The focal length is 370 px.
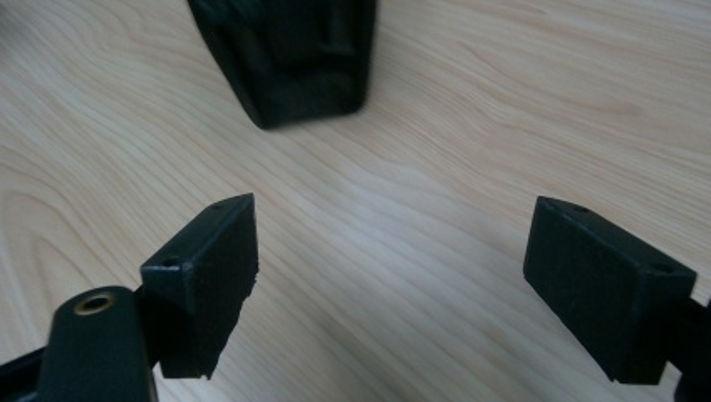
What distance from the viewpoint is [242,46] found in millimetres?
144

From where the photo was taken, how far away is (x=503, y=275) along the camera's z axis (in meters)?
0.130

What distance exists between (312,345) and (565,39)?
21.5 cm

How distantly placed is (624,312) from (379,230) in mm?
89

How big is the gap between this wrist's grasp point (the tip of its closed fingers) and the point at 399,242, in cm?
3.2

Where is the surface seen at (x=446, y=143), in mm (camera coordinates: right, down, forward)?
(43, -27, 169)

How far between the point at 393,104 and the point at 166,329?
0.500 ft

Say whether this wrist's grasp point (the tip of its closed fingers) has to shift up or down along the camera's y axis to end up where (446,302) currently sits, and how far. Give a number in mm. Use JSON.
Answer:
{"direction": "down", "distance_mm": 29}

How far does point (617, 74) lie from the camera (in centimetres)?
18.8

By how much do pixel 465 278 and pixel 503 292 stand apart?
0.013 meters

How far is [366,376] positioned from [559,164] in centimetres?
11.8

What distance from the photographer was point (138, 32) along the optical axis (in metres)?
0.253

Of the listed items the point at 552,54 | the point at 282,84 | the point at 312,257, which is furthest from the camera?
the point at 552,54

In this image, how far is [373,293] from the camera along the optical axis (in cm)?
13.0

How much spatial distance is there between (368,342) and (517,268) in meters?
0.060

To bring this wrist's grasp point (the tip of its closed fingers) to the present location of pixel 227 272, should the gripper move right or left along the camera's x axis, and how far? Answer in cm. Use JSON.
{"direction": "left", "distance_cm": 3.6}

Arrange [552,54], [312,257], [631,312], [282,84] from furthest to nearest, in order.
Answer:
1. [552,54]
2. [282,84]
3. [312,257]
4. [631,312]

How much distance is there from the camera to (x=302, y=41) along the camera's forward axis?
0.147m

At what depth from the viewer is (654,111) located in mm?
170

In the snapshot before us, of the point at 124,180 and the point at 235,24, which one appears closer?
the point at 235,24

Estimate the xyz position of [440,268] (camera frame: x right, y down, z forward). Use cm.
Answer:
(3.1, 2.5, 13.4)

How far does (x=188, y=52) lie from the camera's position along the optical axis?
233 mm

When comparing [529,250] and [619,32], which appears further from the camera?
[619,32]

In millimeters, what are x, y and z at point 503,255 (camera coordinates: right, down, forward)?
(55, 20, 134)

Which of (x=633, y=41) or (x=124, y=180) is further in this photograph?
(x=633, y=41)

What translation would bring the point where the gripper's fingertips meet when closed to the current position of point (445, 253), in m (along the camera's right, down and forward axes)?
(0.025, 0.013, 0.025)

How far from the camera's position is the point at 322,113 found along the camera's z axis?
180 mm
